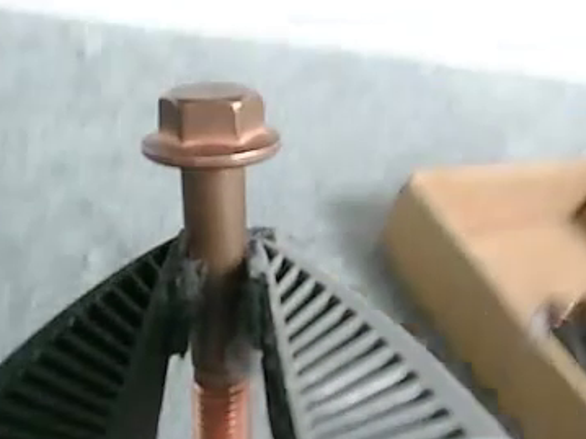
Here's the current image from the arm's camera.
which farther the copper hex bolt at (213, 172) vs the spot at pixel (559, 64)	spot at pixel (559, 64)
measured distance the copper hex bolt at (213, 172) to the spot at pixel (410, 149) (cm)	33.0
the spot at pixel (459, 150) observed depth (cm)	44.4
depth of the spot at pixel (209, 195) (cm)	10.9
the spot at pixel (44, 165) camera range (cm)	31.2
depth to the spot at pixel (25, 420) (cm)	8.8
direct distance the spot at pixel (25, 420)–the spot at pixel (459, 150) (cm)	38.5
